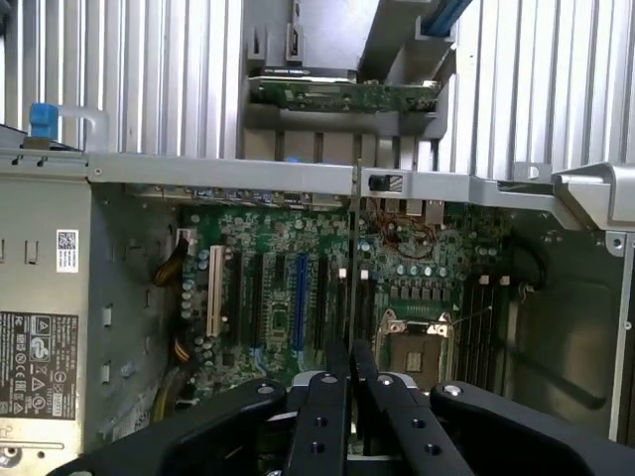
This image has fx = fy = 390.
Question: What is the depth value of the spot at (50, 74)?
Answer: 38.7 cm

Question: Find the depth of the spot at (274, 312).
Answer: 38.5 cm

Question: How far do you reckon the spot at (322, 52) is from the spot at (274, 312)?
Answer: 26.4 cm

